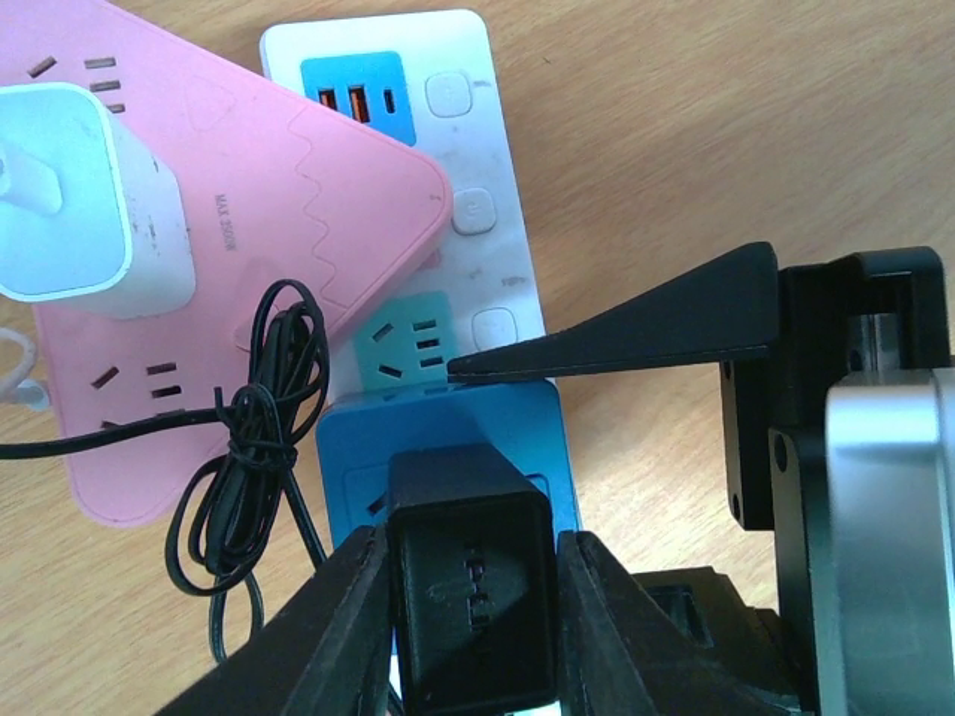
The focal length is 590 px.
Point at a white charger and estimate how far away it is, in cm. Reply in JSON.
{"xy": [94, 239], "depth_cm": 11.7}
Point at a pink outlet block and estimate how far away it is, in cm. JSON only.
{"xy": [296, 193], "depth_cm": 16.1}
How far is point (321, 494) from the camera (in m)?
0.218
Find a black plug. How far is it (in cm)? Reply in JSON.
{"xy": [469, 522], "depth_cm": 9.3}
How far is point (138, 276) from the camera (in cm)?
12.3
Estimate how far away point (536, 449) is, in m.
0.142
